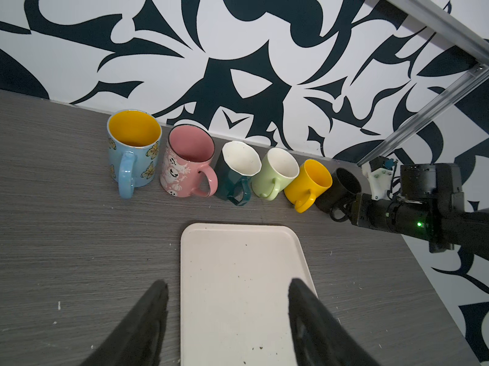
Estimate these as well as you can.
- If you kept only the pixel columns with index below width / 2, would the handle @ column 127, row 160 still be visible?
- Yes.
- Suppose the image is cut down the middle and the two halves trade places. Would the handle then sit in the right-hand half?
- Yes.
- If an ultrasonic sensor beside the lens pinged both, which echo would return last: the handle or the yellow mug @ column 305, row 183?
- The yellow mug.
